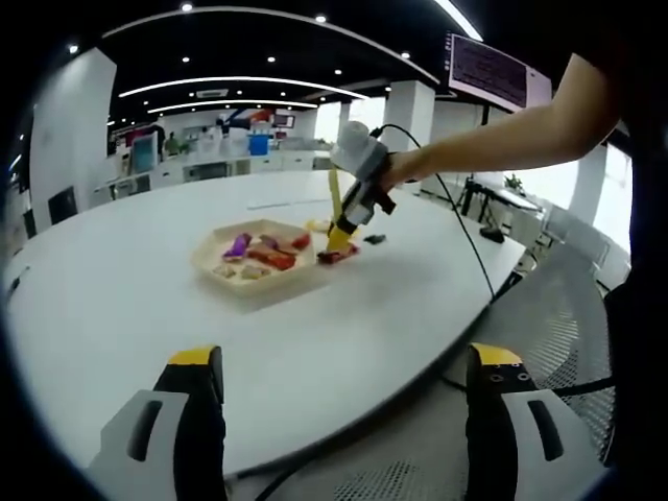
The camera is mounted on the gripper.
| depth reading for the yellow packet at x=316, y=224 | 48.1 cm |
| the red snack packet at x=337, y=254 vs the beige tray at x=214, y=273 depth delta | 11.1 cm |
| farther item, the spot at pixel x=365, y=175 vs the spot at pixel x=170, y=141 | the spot at pixel x=170, y=141 |
